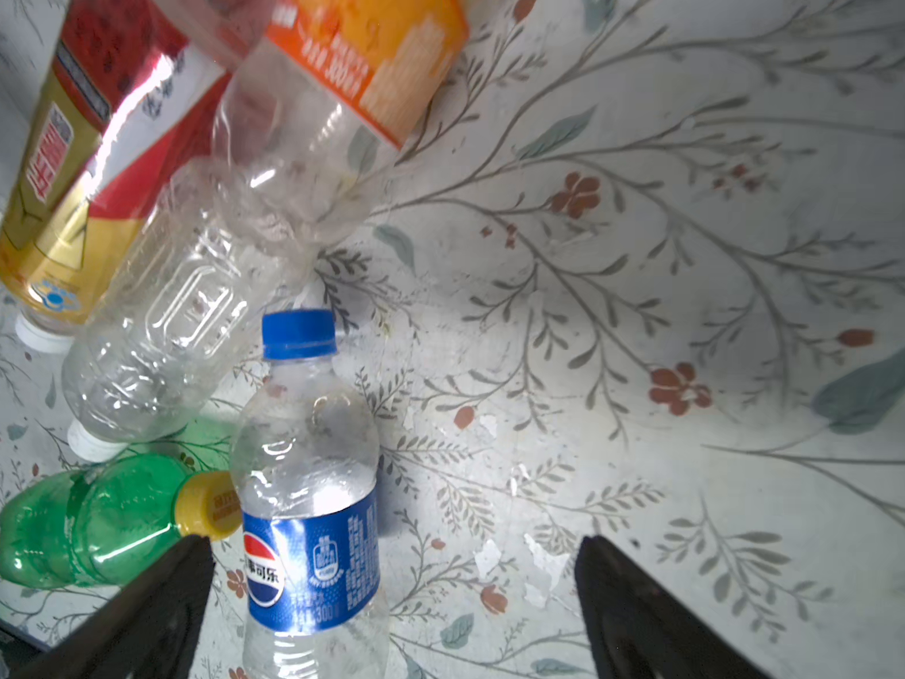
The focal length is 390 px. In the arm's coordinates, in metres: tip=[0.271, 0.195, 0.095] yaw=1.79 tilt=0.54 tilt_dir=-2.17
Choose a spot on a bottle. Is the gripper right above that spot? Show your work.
Bottle: pixel (305, 449)
Where the gripper would land: (463, 441)
Gap right in the picture: about -0.046 m
Gap up in the picture: about 0.008 m (measured parallel to the ground, though from here the point appears below the landing spot)
Picture right, in the arm's axes = (cos(yaw), sin(yaw)) = (cos(1.79), sin(1.79)) = (-0.217, 0.976)
Picture up, in the arm's axes = (-sin(yaw), cos(yaw)) = (-0.976, -0.217)
Move = gap right * picture right + gap up * picture up = -0.046 * (-0.217, 0.976) + 0.008 * (-0.976, -0.217) = (0.002, -0.047) m
Goal = tip + move = (0.271, 0.195) + (0.002, -0.047) = (0.273, 0.148) m
Length of the move = sqrt(0.002^2 + (-0.047)^2) = 0.047 m
Lined up (within 0.02 m)? 0.047 >= 0.02, so no
